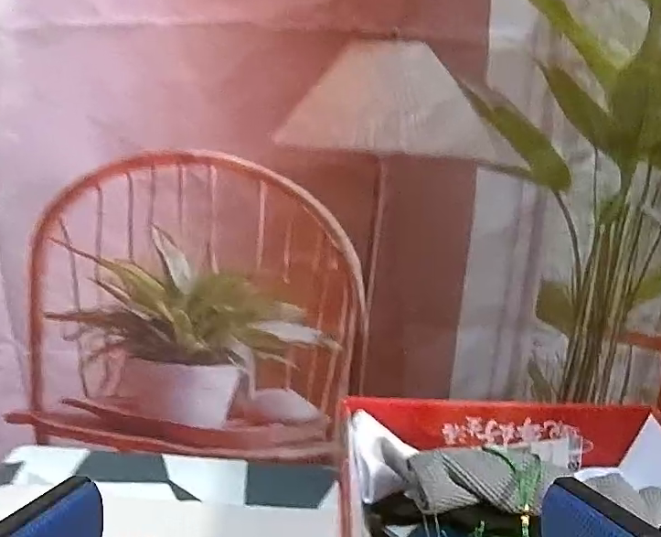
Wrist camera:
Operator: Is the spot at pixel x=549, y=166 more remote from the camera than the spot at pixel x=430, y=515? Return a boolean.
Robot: True
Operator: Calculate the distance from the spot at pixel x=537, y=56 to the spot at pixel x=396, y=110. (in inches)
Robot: ~6.4 inches.
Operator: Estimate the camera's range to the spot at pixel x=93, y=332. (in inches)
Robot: ~30.1 inches.
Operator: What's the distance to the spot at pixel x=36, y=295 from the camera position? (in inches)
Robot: ~29.5 inches.
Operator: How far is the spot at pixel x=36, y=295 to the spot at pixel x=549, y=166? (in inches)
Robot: ~23.7 inches.
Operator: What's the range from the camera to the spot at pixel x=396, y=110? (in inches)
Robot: ~27.2 inches.
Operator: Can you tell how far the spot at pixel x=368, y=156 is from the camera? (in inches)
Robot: ~27.8 inches.
